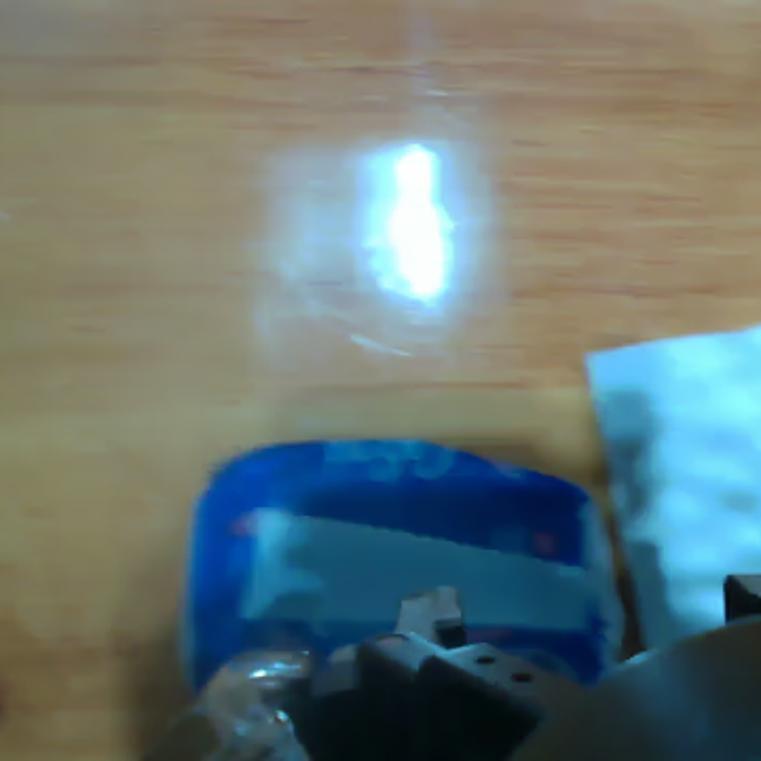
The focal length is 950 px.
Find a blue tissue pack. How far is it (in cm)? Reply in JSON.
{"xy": [341, 525], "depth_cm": 30.8}
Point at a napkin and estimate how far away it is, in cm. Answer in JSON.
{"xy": [751, 415], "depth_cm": 34.2}
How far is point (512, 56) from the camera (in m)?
0.33
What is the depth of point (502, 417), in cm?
33.8
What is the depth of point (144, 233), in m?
0.33
